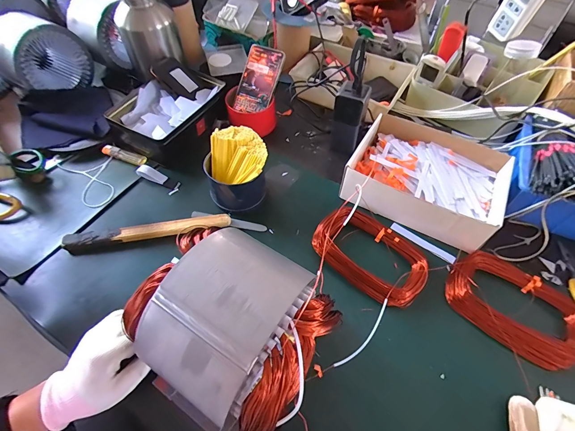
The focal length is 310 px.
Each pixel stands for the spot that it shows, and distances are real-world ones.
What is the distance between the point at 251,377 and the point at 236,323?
0.046 metres

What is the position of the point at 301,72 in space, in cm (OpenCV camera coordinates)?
(3.3, -34.1, 73.6)

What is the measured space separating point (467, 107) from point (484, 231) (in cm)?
30.9

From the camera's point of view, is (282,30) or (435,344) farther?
(282,30)

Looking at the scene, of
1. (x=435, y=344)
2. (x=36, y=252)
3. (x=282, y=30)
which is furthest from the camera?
(x=282, y=30)

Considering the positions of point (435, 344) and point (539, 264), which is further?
point (539, 264)

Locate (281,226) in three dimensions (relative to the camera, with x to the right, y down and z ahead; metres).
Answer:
(-0.011, 0.020, 0.529)

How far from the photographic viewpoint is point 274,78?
2.097 feet

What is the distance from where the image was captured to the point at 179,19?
688mm

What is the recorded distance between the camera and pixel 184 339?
0.244 m

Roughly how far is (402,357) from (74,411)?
1.333 ft

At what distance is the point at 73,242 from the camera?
48.9 centimetres

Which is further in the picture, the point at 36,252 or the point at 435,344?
the point at 36,252

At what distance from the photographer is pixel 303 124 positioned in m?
0.674

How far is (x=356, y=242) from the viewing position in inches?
20.27

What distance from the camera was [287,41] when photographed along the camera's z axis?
750 millimetres

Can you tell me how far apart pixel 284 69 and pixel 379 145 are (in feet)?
1.165

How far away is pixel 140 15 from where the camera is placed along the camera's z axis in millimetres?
638

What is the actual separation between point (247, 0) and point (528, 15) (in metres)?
0.615

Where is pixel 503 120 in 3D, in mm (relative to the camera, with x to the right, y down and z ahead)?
(417, -183, 596)

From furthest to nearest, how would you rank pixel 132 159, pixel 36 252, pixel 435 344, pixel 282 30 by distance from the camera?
pixel 282 30 → pixel 132 159 → pixel 36 252 → pixel 435 344

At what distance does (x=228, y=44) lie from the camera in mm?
786

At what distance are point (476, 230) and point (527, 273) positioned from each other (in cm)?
11.3
